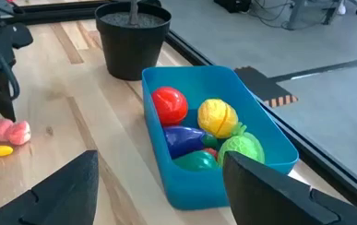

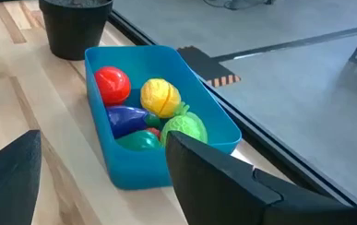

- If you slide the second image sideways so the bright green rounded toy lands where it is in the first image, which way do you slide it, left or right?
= right
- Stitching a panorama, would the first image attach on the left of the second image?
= yes
